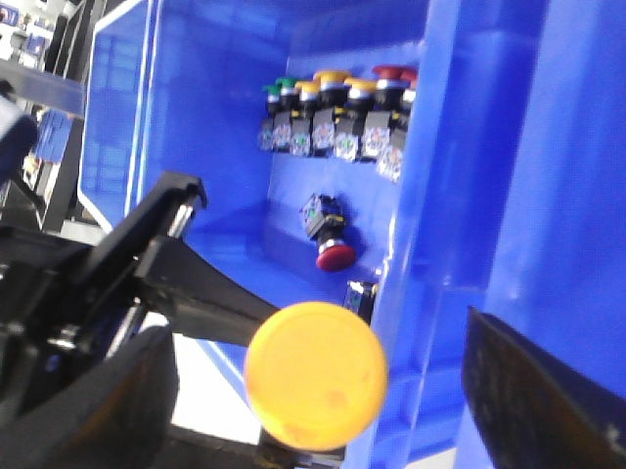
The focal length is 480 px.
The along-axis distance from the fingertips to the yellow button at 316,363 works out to 0.6 centimetres.
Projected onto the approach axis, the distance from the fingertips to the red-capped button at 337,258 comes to 32.4 centimetres.
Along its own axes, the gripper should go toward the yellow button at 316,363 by 0.1 centimetres to the left and 0.8 centimetres down.
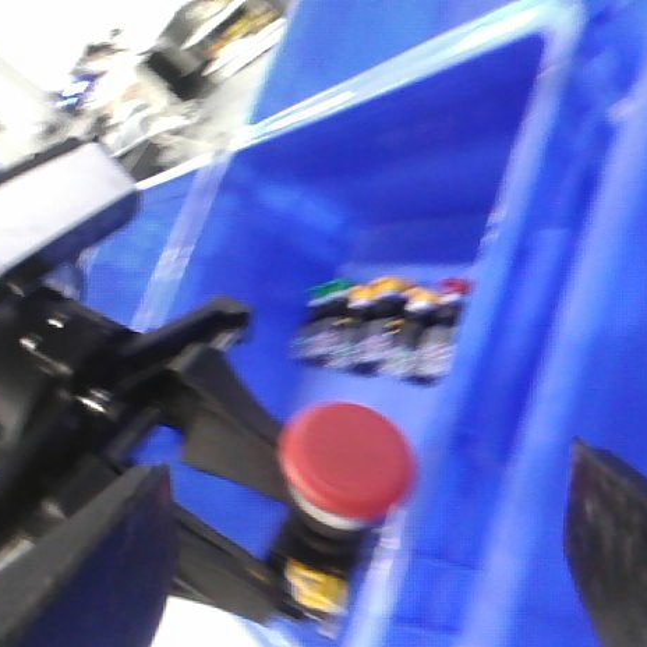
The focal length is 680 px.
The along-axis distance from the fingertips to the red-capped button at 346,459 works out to 7.2 centimetres.
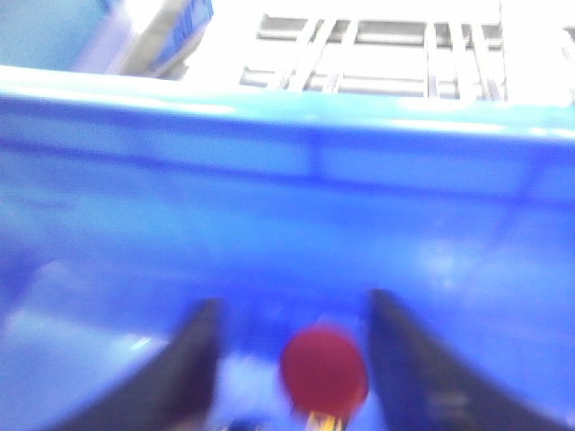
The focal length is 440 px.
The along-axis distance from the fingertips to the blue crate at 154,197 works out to 8.4 centimetres.
